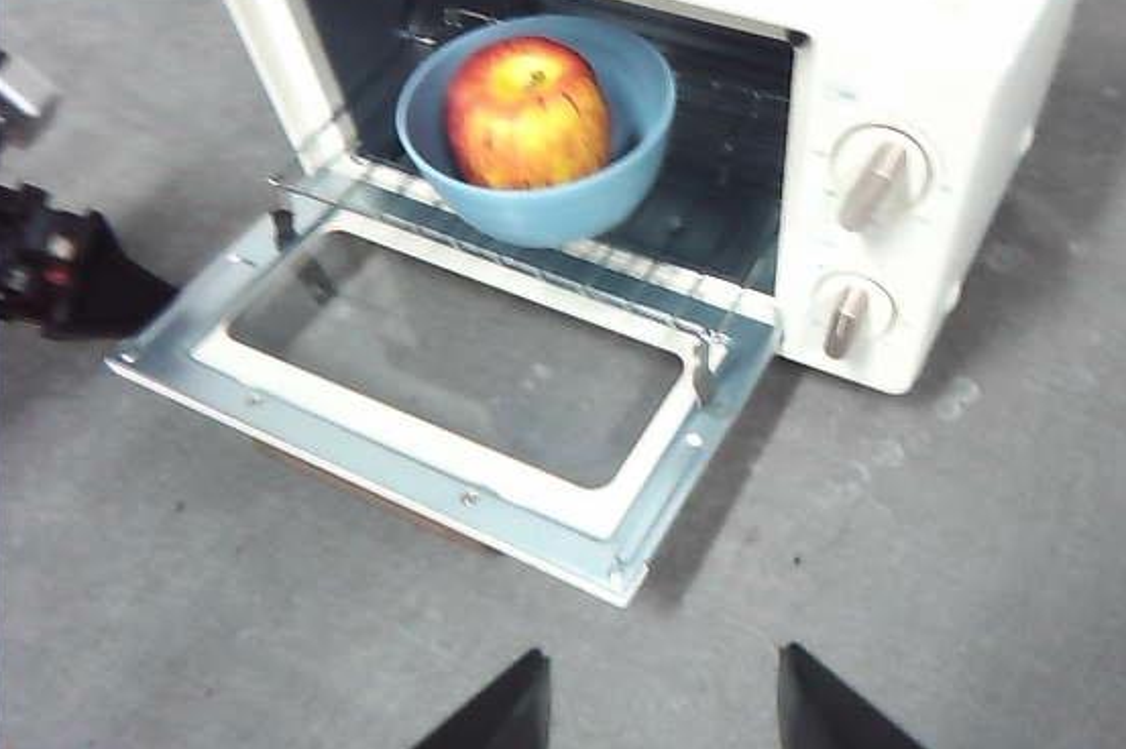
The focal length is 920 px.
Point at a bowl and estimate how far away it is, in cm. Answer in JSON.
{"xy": [573, 210], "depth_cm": 40.0}
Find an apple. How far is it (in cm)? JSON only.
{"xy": [528, 123], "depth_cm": 38.7}
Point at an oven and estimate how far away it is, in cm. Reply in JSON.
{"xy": [542, 399], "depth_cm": 48.5}
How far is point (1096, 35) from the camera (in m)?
0.624
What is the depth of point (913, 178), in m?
0.333
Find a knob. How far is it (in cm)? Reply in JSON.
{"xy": [880, 163], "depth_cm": 32.4}
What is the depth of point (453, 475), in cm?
40.7
